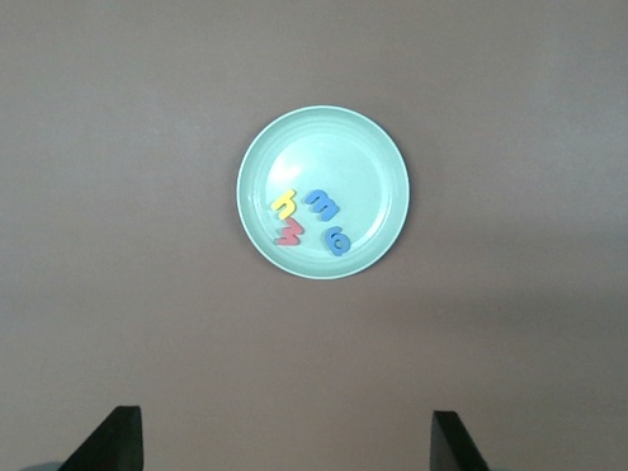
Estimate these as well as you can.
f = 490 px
Estimate the camera's range to point (x=12, y=192). I need it in centimetres. Number only.

61.3

Estimate the camera's range to point (x=100, y=56). I need it in centimetres. Number only.

59.2

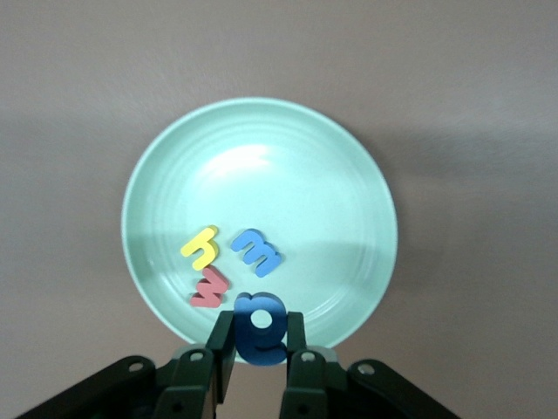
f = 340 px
Estimate the camera's range to point (x=328, y=235). I need it in centimetres. Number only.

26.1

Estimate the camera's range to point (x=243, y=254). I need it in centimetres. Number only.

27.0

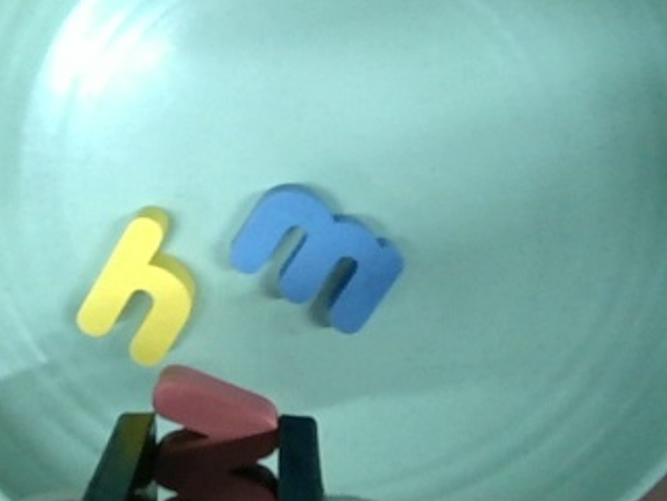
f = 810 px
Estimate the camera's range to point (x=572, y=214). I need it in centimetres. Number only.

19.4

Estimate the camera's range to point (x=357, y=123). I need it in centimetres. Number only.

18.6

